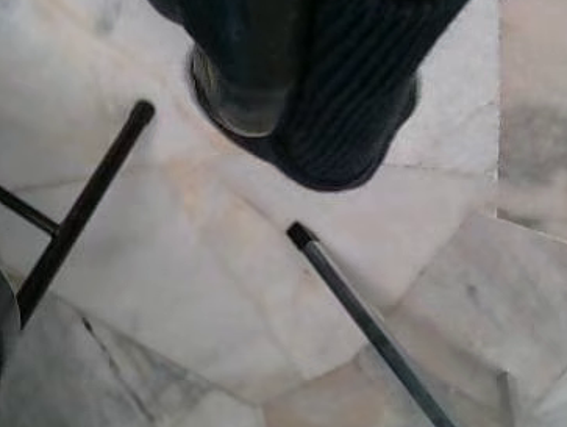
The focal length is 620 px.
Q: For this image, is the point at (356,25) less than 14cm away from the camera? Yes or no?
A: yes
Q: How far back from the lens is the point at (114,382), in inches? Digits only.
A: 34.0
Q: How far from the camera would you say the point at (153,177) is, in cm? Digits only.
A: 73.1
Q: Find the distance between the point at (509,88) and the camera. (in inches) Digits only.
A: 28.7
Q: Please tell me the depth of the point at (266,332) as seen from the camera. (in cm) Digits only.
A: 85.3
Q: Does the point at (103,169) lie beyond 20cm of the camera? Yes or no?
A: yes
